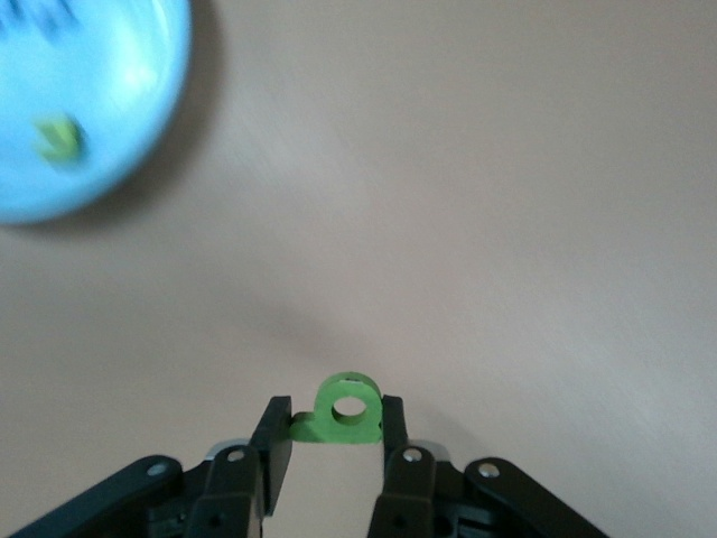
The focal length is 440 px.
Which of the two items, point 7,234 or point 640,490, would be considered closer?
point 640,490

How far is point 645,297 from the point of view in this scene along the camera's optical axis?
22.5 cm

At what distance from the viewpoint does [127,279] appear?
0.246m

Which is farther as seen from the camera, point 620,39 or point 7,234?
point 7,234

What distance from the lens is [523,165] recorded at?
230 mm

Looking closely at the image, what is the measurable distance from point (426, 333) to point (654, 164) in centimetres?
14.9

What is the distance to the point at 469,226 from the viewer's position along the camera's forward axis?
9.14 inches

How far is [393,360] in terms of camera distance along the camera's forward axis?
0.769ft

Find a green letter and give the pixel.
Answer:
(345, 411)

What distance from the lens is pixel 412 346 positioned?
234mm

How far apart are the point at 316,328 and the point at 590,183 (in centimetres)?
16.5

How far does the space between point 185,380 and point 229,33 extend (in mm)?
197

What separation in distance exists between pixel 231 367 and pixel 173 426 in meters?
0.048

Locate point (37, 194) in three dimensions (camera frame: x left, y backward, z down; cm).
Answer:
(17.6, -23.3, -4.3)

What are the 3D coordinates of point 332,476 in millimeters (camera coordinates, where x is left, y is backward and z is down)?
(16, -236, 111)

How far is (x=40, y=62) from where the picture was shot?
0.245 metres

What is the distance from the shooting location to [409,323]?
0.768ft
